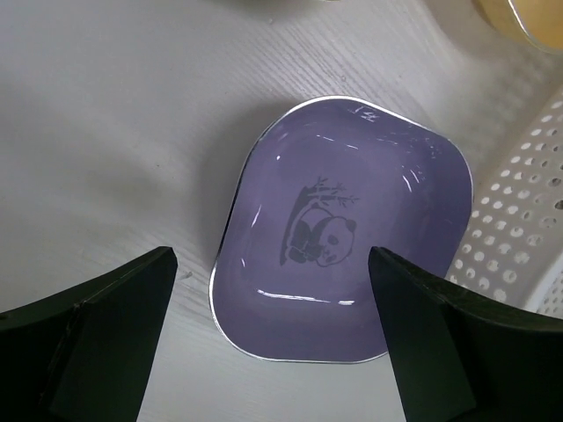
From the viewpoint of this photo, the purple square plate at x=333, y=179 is 20.2 cm away.
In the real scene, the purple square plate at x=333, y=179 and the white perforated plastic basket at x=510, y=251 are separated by 10.4 cm, point to point.
